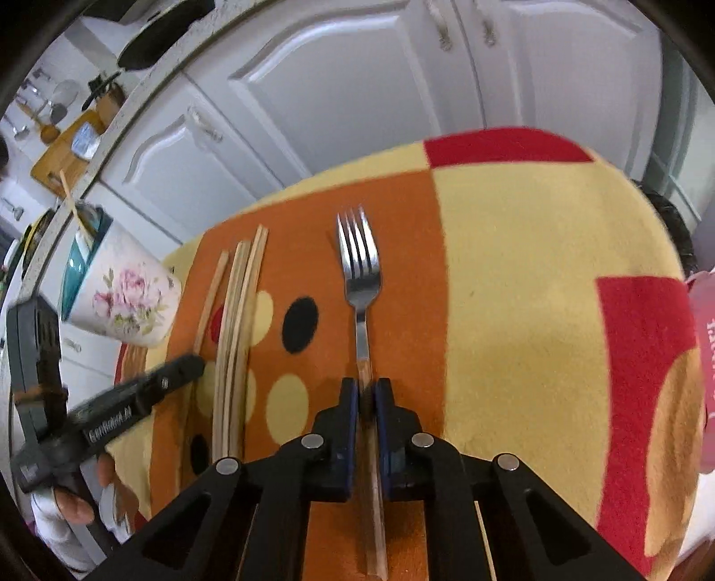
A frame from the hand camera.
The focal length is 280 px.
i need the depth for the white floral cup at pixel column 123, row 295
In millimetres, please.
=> approx. 182 millimetres
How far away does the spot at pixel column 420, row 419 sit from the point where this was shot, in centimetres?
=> approx. 11.9 centimetres
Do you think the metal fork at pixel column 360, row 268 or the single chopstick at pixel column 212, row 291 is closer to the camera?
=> the metal fork
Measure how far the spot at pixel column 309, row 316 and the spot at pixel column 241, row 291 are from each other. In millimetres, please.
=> approx. 77 millimetres
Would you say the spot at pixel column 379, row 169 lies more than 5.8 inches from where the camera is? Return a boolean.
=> true
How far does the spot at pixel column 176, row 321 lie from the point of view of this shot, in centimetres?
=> approx. 24.0 centimetres
